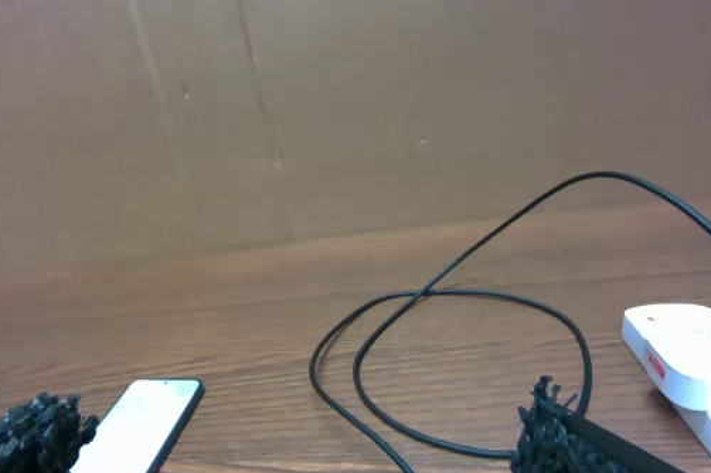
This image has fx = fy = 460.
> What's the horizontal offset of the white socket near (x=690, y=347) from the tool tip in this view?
22.6 centimetres to the right
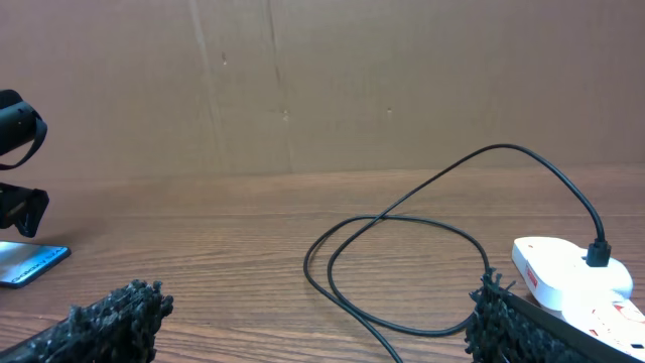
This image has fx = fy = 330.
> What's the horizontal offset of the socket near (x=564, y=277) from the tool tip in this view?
20.5 centimetres to the right
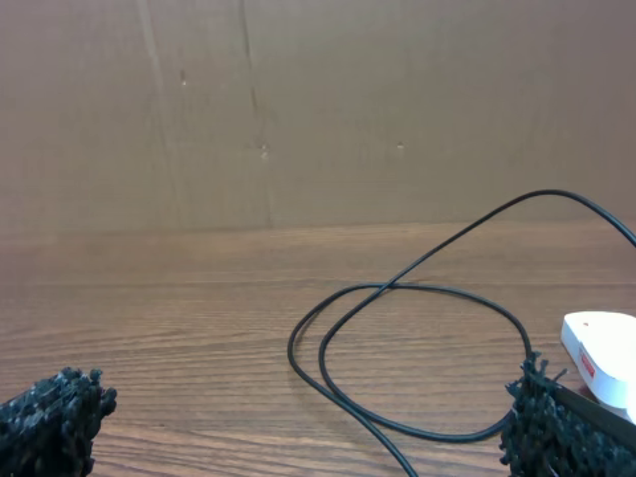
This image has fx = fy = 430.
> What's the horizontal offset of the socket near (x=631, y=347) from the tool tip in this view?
21.3 centimetres to the right
